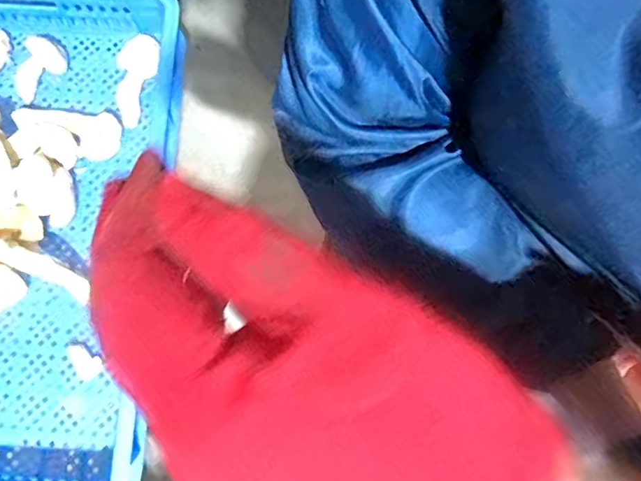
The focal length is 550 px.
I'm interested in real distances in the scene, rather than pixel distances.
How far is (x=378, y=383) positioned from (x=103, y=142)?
2.021ft

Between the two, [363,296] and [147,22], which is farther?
[147,22]

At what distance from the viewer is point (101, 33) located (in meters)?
0.67

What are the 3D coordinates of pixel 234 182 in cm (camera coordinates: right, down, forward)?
(-13.8, -9.3, 85.4)

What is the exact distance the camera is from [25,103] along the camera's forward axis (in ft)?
2.17

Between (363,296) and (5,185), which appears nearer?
(363,296)

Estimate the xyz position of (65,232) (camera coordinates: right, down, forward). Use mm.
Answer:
(-315, -10, 642)

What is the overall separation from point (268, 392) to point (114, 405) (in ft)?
1.90

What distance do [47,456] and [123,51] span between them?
0.49 m

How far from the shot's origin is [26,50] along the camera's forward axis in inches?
25.74

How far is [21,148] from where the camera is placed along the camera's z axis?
0.61 metres

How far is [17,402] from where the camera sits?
24.38 inches

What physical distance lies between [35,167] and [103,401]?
0.29 meters

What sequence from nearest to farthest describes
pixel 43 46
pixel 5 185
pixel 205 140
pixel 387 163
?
1. pixel 387 163
2. pixel 5 185
3. pixel 43 46
4. pixel 205 140

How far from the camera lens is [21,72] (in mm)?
648

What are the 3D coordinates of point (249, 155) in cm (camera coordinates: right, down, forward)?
(-11.6, -13.8, 86.1)

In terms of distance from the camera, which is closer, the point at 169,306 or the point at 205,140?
the point at 169,306

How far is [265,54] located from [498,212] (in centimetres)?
68.6

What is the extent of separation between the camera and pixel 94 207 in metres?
0.66

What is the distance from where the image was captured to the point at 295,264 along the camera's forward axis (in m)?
0.14

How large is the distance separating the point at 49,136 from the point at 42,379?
0.29 meters

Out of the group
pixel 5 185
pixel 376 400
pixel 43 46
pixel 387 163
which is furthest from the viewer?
pixel 43 46

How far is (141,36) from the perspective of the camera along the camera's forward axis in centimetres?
65.8
